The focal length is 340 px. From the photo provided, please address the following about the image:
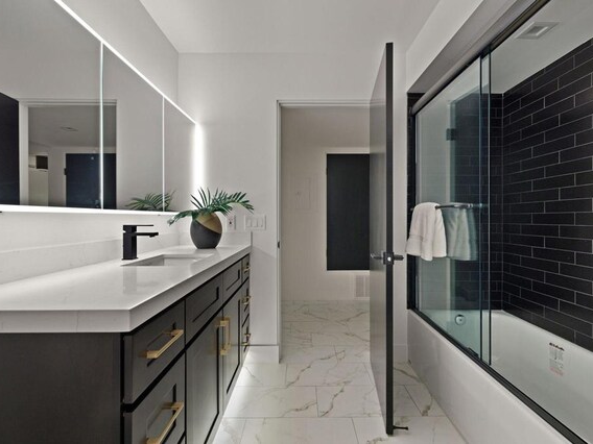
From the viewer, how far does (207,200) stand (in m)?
2.61

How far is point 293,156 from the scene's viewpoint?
4.34m

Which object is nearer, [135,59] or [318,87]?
[135,59]

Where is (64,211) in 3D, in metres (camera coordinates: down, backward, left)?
(-0.04, -1.28, 0.87)

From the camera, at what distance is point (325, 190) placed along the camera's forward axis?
4376 mm

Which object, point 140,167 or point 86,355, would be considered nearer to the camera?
point 86,355

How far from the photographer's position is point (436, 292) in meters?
2.32

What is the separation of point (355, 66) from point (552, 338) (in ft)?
7.57

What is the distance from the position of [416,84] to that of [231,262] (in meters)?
1.83

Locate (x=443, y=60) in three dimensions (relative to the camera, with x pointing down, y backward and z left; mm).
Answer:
(-1005, -2074, -916)

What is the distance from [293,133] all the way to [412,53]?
66.5 inches

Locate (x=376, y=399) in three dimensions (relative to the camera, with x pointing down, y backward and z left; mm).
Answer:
(1066, -1999, -479)

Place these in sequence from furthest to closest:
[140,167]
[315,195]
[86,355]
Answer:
[315,195] → [140,167] → [86,355]

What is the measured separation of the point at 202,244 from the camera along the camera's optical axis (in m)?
2.27

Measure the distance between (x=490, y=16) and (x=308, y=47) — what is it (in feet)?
4.25

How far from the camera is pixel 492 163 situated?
2204mm

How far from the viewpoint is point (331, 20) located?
2170 mm

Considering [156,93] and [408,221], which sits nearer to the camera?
[156,93]

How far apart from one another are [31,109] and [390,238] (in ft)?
5.02

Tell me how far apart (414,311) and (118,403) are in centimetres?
213

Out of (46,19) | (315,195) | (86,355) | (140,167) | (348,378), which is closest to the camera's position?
(86,355)

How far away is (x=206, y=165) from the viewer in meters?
2.63

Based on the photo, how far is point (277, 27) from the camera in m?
2.26
